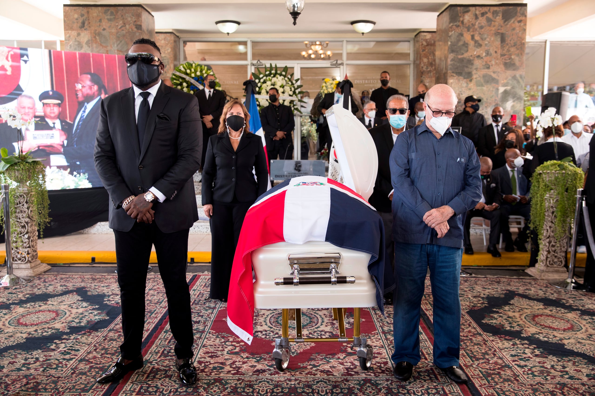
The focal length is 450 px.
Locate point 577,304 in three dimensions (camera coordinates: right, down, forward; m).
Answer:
(2.34, 0.89, 3.79)

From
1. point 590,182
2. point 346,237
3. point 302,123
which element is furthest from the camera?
point 302,123

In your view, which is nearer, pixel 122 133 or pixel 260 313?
pixel 122 133

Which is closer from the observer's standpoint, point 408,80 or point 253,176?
point 253,176

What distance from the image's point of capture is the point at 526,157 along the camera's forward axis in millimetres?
5941

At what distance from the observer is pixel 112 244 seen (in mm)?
5914

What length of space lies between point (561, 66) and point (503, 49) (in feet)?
10.7

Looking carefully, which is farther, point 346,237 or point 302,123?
point 302,123

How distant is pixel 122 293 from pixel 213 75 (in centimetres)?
608

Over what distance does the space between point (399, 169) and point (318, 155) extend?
6321 millimetres

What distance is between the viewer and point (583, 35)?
10.4 metres

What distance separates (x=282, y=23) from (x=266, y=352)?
891 cm

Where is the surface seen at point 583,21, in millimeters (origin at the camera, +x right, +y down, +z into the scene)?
(5663, -3495, 8984)

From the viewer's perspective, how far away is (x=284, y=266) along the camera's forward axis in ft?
6.88

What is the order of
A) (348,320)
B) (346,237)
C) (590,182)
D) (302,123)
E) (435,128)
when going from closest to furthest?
(346,237) → (435,128) → (348,320) → (590,182) → (302,123)

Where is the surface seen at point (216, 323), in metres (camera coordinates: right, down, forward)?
(-0.60, 0.93, 3.36)

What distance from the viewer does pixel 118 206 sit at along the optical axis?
2.33 m

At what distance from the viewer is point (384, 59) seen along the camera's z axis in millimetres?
11375

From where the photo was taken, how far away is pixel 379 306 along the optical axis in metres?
2.14

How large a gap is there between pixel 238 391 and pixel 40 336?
1.61 meters

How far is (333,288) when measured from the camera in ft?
6.86

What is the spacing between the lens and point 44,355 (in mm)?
2830

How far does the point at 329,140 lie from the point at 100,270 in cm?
424
